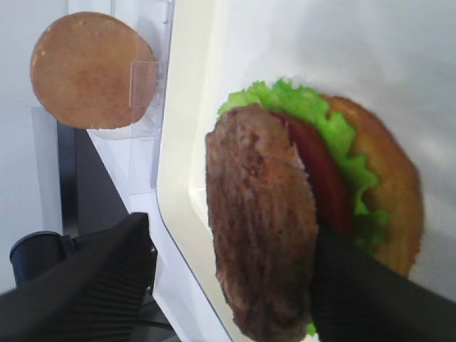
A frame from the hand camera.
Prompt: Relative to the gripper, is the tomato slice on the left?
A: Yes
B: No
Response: B: No

